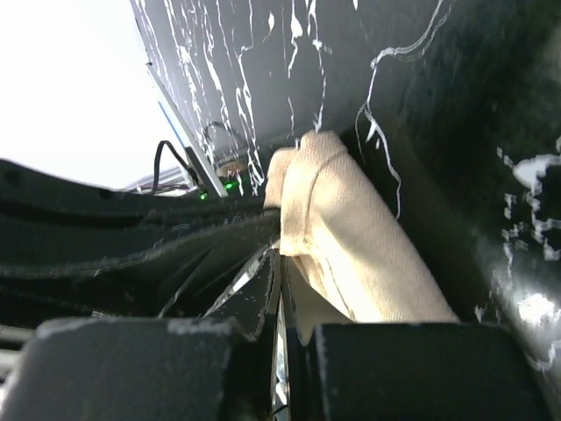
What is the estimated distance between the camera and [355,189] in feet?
0.400

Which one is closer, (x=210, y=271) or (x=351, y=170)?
(x=351, y=170)

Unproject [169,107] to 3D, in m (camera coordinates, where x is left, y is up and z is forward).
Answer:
(0.188, 0.175, 0.561)

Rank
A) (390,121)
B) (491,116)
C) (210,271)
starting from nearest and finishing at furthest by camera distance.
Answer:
(491,116) → (390,121) → (210,271)

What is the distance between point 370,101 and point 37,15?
1.899ft

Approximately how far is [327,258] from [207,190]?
0.372m

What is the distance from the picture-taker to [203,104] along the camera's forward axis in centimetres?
33.0

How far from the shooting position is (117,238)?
13.2cm

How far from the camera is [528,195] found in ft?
0.248

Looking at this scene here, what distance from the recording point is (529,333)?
0.300 ft

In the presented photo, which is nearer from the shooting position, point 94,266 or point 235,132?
point 94,266

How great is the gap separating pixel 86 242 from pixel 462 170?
12.7 cm

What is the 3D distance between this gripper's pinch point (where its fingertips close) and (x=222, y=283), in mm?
37

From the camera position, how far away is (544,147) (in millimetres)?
68

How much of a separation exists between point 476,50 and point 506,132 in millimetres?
19

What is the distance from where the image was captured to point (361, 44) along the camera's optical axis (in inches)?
4.04

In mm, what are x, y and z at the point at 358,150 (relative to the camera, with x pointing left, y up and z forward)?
(-28, 24, 127)

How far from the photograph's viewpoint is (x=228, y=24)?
0.620 ft

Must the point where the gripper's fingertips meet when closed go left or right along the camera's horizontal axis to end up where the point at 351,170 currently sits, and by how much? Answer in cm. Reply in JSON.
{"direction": "right", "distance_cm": 2.6}

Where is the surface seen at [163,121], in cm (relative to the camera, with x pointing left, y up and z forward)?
(25.4, 19.5, 72.1)

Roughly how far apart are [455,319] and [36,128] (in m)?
0.720

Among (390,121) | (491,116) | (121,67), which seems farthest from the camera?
(121,67)

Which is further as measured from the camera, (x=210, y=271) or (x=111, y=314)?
(x=210, y=271)

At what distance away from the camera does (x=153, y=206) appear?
148mm

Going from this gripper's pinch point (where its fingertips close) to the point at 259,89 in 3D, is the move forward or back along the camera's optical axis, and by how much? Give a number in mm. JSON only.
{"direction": "forward", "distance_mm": 39}

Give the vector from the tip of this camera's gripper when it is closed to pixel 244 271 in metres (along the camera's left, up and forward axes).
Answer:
(0.017, -0.008, 0.018)

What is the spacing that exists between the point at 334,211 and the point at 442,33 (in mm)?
65
